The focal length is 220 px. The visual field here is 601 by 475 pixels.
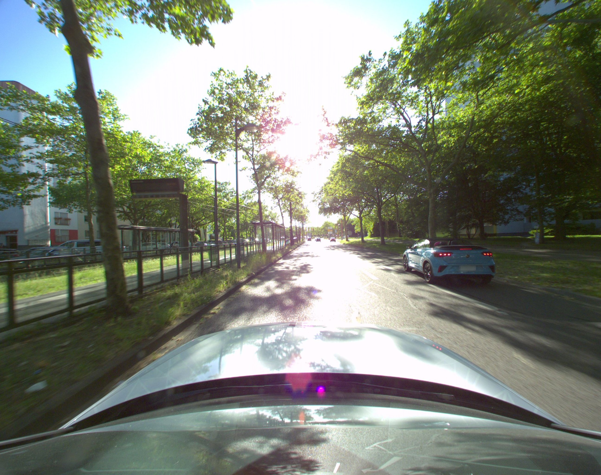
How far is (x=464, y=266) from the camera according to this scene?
639cm

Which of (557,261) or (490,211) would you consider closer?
(557,261)

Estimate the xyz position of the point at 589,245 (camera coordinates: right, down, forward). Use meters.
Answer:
(18.23, 0.60, 14.37)

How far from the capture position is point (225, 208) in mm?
44064

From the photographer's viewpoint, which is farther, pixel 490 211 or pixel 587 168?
pixel 490 211

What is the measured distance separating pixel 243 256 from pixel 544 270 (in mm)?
12760

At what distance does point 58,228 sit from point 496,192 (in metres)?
60.6

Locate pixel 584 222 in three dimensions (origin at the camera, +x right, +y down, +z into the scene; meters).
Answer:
(33.64, -1.67, 27.00)

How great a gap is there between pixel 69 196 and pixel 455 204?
4376cm

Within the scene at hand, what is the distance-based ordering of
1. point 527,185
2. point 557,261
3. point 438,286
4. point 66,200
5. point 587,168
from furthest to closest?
point 66,200 → point 527,185 → point 587,168 → point 557,261 → point 438,286

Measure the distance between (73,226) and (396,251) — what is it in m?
51.9

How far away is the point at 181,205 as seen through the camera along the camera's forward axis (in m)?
7.35

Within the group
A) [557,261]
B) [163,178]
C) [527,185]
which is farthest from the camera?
[527,185]

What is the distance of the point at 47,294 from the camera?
4982mm

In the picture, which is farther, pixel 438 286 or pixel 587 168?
pixel 587 168

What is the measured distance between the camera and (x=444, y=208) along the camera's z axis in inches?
953

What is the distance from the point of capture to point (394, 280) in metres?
7.87

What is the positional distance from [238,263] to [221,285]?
132 inches

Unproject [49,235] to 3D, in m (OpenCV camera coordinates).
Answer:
(-35.00, -0.14, 30.81)

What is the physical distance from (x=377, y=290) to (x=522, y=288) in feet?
13.2

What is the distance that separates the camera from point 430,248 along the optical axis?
7.47 meters

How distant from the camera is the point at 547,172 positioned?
16122 mm

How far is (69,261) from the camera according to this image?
3.57 meters
